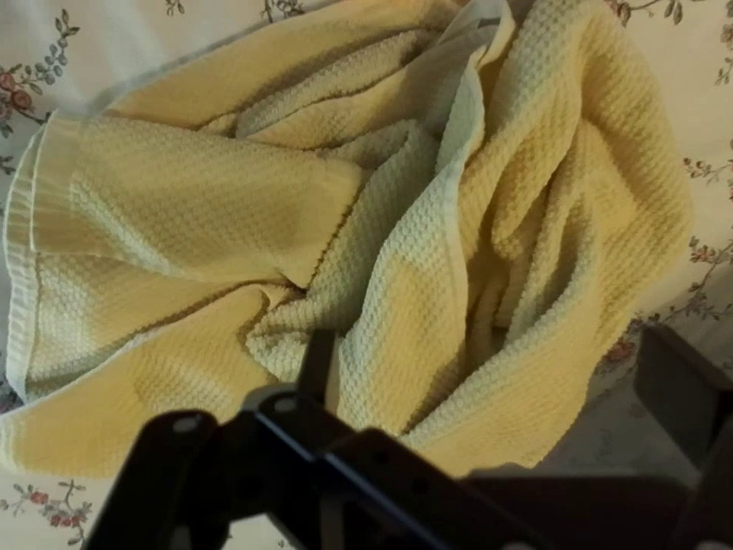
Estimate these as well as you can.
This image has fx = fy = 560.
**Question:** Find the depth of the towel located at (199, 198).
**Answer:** The camera sees the towel located at (199, 198) at a depth of 26.3 centimetres.

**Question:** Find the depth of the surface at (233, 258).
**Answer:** The camera sees the surface at (233, 258) at a depth of 28.4 centimetres.

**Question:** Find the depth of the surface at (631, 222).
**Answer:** The camera sees the surface at (631, 222) at a depth of 30.9 centimetres.

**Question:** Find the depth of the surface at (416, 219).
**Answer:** The camera sees the surface at (416, 219) at a depth of 24.7 centimetres.

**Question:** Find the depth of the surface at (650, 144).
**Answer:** The camera sees the surface at (650, 144) at a depth of 28.4 centimetres.

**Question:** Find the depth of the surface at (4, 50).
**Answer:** The camera sees the surface at (4, 50) at a depth of 30.6 centimetres.

